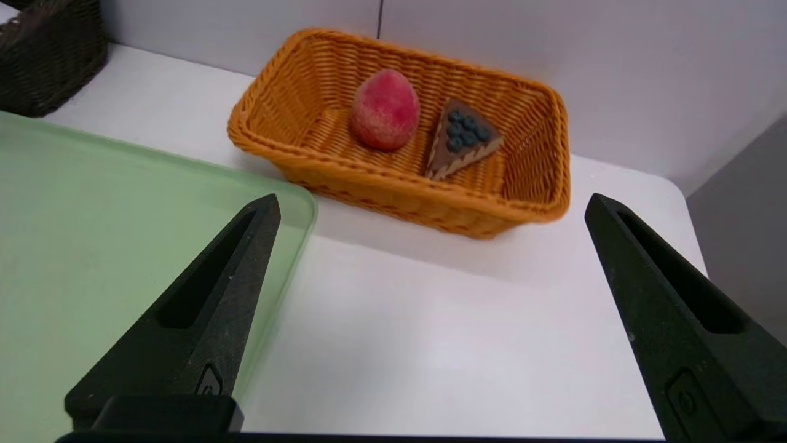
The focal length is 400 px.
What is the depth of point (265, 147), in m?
0.33
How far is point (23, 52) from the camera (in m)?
0.37
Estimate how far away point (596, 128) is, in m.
0.47
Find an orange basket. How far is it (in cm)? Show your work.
Position in the image: (399, 196)
Endpoints: (245, 91), (569, 176)
Size in the image = sqrt((569 - 245)^2 + (176 - 91)^2) = 335 px
Actual size: about 30.0 cm
Depth = focal length * actual size / size in the image = 400 * 30.0 / 335 = 35.8 cm
